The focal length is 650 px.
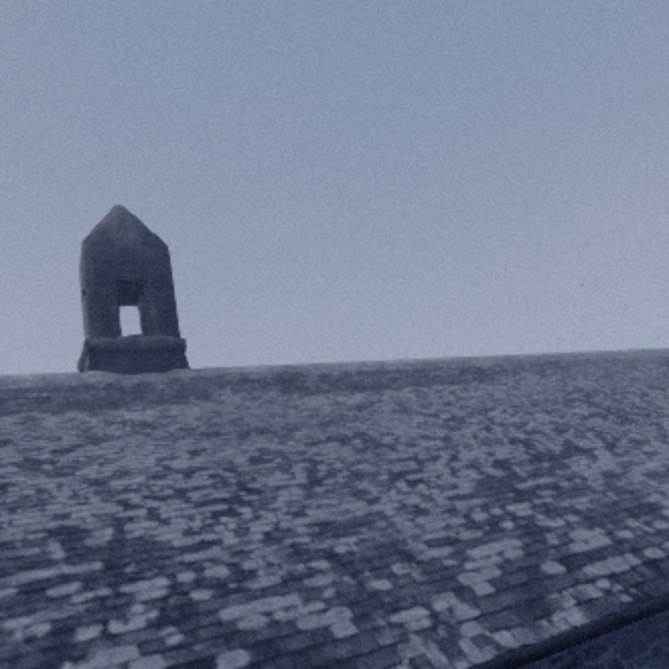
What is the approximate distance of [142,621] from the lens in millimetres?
7363

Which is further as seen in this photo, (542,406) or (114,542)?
(542,406)

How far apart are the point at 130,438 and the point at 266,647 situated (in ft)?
18.0

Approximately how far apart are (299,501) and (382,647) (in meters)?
3.24

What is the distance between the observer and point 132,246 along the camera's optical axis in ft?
49.6

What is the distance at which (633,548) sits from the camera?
9.25 metres

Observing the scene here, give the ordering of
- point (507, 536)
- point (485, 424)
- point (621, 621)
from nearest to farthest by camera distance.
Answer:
point (621, 621) → point (507, 536) → point (485, 424)

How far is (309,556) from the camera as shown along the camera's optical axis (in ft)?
28.5

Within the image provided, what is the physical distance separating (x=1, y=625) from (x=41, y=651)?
0.62m

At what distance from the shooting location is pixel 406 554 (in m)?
8.84

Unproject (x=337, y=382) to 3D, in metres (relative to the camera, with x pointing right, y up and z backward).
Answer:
(0.17, -1.15, -15.05)

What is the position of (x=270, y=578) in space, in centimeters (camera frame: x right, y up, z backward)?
(-73, -306, -819)

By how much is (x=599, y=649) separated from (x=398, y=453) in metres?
5.06

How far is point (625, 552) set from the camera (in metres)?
9.13

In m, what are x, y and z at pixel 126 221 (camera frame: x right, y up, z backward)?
(-4.41, 2.41, -15.60)

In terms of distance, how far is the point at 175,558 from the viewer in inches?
334

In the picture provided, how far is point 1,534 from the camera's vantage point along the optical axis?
28.8ft

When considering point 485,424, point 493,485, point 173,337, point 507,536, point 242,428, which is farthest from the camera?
point 173,337

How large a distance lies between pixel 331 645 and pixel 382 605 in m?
0.93

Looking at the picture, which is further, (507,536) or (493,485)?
(493,485)

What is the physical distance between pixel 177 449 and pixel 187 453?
8.8 inches

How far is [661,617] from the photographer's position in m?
8.24
